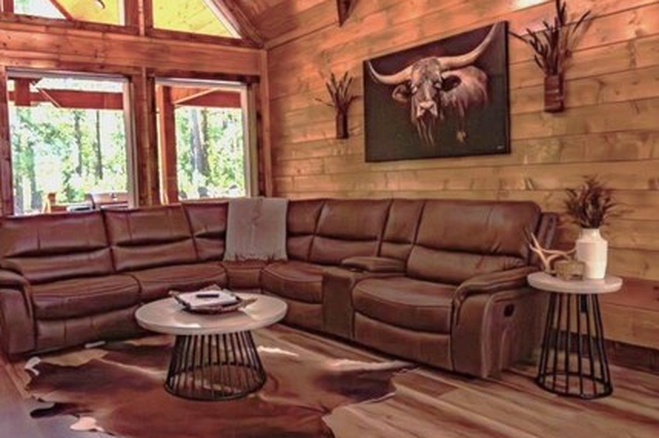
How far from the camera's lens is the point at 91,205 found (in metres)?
5.11

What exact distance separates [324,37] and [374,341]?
3.04m

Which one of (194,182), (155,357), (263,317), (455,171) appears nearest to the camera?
(263,317)

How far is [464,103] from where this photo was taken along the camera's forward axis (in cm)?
414

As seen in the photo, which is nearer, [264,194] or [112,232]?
[112,232]

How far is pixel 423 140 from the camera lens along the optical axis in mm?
4459

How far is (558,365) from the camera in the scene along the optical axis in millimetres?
3479

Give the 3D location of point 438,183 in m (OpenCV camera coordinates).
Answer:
(0.83, -0.27, 4.45)

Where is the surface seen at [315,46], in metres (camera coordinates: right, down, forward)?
(-0.14, -1.67, 5.46)

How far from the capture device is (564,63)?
141 inches

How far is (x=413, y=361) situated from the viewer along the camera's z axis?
11.4 ft

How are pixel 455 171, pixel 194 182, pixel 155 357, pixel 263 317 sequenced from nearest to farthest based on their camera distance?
pixel 263 317, pixel 155 357, pixel 455 171, pixel 194 182

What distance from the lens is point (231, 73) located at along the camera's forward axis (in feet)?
19.2

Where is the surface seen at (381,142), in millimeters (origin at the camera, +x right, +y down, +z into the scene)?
(429, -649, 4813)

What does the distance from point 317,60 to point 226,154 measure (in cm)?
142

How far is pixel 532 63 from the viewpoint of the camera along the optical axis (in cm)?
378

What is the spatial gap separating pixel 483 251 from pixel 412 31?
187cm

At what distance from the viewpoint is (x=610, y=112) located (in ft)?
11.2

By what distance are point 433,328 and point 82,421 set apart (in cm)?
194

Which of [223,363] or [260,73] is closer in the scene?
[223,363]

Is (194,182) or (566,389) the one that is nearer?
(566,389)

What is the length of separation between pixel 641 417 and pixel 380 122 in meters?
2.86

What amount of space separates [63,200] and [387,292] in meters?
3.16
